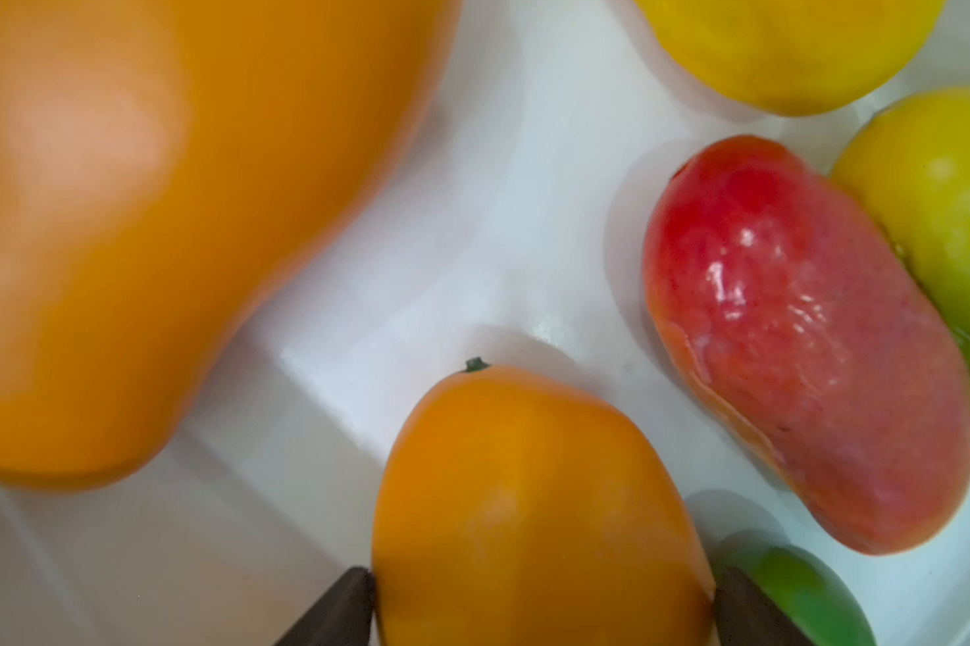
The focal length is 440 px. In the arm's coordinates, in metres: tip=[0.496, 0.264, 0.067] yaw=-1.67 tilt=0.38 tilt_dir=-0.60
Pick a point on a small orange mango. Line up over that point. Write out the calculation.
Small orange mango: at (526, 487)
Where the gripper would land: (547, 591)
Offset right in the image ~ -0.006 m
Offset up in the image ~ 0.026 m
Image right, in the arm's axes = (cos(yaw), sin(yaw)) = (cos(-1.67), sin(-1.67)) = (-0.099, -0.995)
Image up, in the arm's axes = (-sin(yaw), cos(yaw)) = (0.995, -0.099)
Move = offset right * image right + offset up * image up = -0.006 * (-0.099, -0.995) + 0.026 * (0.995, -0.099) = (0.026, 0.003) m
Goal = tip + move = (0.496, 0.264) + (0.026, 0.003) = (0.522, 0.267) m
Length of the move = sqrt(0.026**2 + 0.003**2) = 0.026 m
Lined up before moving (within 0.02 m)? 0.026 >= 0.02, so no
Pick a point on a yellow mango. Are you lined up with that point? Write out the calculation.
Yellow mango: at (780, 14)
Where the gripper would land: (547, 591)
Offset right in the image ~ 0.051 m
Offset up in the image ~ 0.115 m
Image right, in the arm's axes = (cos(yaw), sin(yaw)) = (cos(-1.67), sin(-1.67)) = (-0.099, -0.995)
Image up, in the arm's axes = (-sin(yaw), cos(yaw)) = (0.995, -0.099)
Move = offset right * image right + offset up * image up = 0.051 * (-0.099, -0.995) + 0.115 * (0.995, -0.099) = (0.109, -0.062) m
Goal = tip + move = (0.496, 0.264) + (0.109, -0.062) = (0.605, 0.202) m
Length of the move = sqrt(0.109**2 + (-0.062)**2) = 0.125 m
Lined up (within 0.02 m)? 0.125 >= 0.02, so no
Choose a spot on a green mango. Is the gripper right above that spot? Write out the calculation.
Green mango: at (816, 609)
Where the gripper would land: (547, 591)
Offset right in the image ~ 0.075 m
Offset up in the image ~ -0.020 m
Image right, in the arm's axes = (cos(yaw), sin(yaw)) = (cos(-1.67), sin(-1.67)) = (-0.099, -0.995)
Image up, in the arm's axes = (-sin(yaw), cos(yaw)) = (0.995, -0.099)
Move = offset right * image right + offset up * image up = 0.075 * (-0.099, -0.995) + (-0.020) * (0.995, -0.099) = (-0.027, -0.073) m
Goal = tip + move = (0.496, 0.264) + (-0.027, -0.073) = (0.469, 0.191) m
Length of the move = sqrt((-0.027)**2 + (-0.073)**2) = 0.078 m
Lined up (within 0.02 m)? 0.078 >= 0.02, so no
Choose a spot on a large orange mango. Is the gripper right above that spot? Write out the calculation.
Large orange mango: at (99, 191)
Where the gripper would land: (547, 591)
Offset right in the image ~ -0.071 m
Offset up in the image ~ 0.074 m
Image right, in the arm's axes = (cos(yaw), sin(yaw)) = (cos(-1.67), sin(-1.67)) = (-0.099, -0.995)
Image up, in the arm's axes = (-sin(yaw), cos(yaw)) = (0.995, -0.099)
Move = offset right * image right + offset up * image up = -0.071 * (-0.099, -0.995) + 0.074 * (0.995, -0.099) = (0.081, 0.063) m
Goal = tip + move = (0.496, 0.264) + (0.081, 0.063) = (0.577, 0.327) m
Length of the move = sqrt(0.081**2 + 0.063**2) = 0.103 m
Lined up (within 0.02 m)? 0.103 >= 0.02, so no
